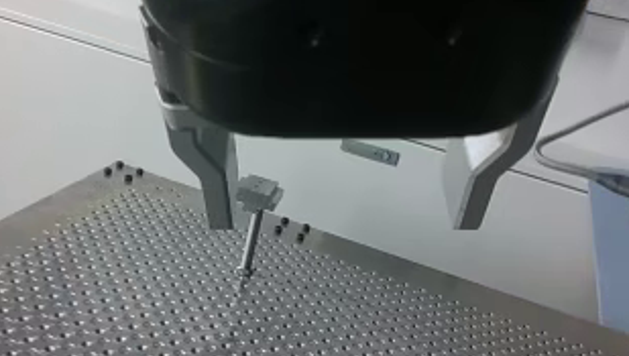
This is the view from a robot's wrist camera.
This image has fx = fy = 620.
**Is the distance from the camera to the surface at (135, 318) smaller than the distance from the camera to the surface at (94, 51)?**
yep

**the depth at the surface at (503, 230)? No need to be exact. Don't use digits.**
one hundred twenty-one centimetres

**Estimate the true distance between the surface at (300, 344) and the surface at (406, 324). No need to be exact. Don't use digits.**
thirteen centimetres

